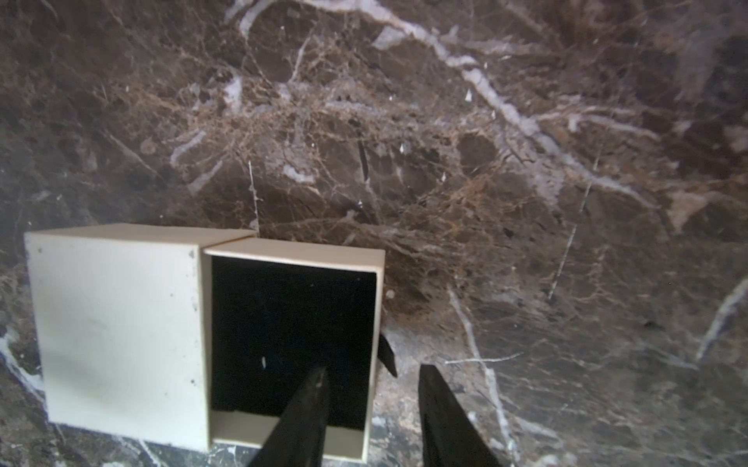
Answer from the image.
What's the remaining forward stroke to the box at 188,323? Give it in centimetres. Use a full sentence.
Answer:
Projected onto the approach axis, the distance from the fingertips to the box at 188,323 comes to 1.0 cm.
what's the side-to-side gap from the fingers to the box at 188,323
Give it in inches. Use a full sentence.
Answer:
The left/right displacement of the box at 188,323 relative to the tool tip is 2.7 in to the left.
